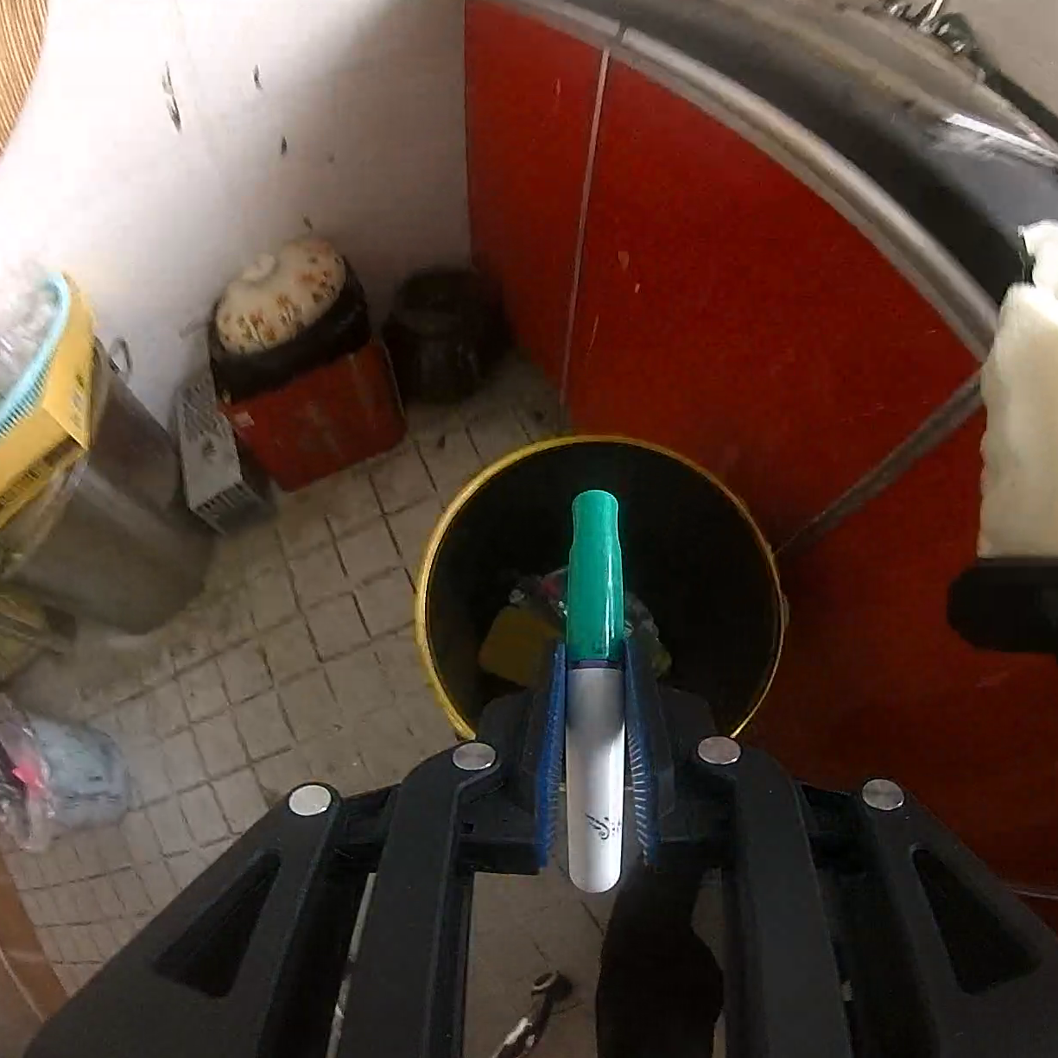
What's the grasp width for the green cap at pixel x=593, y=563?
1.3 cm
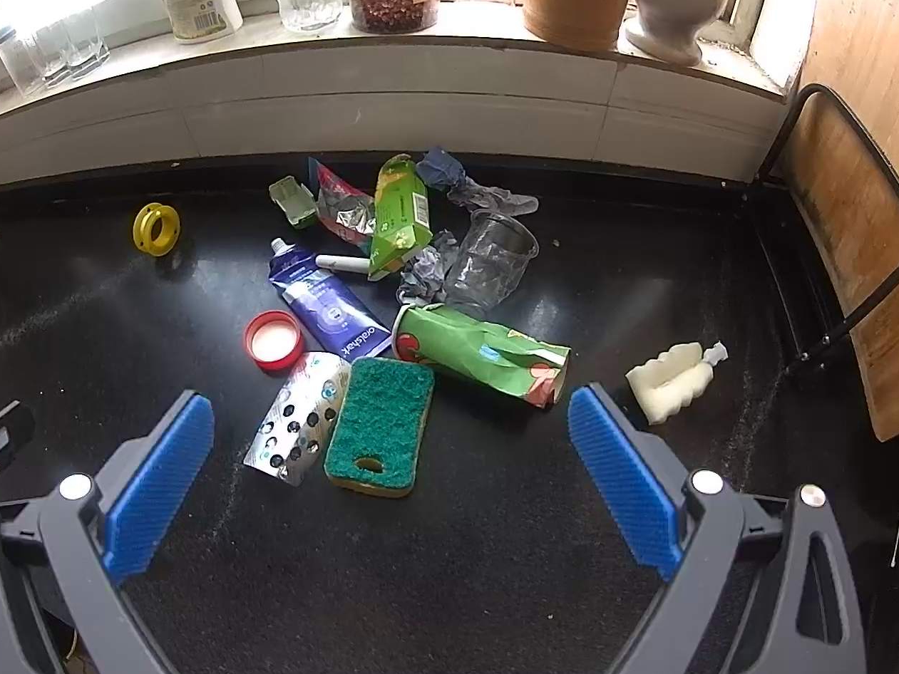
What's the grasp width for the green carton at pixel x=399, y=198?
4.7 cm
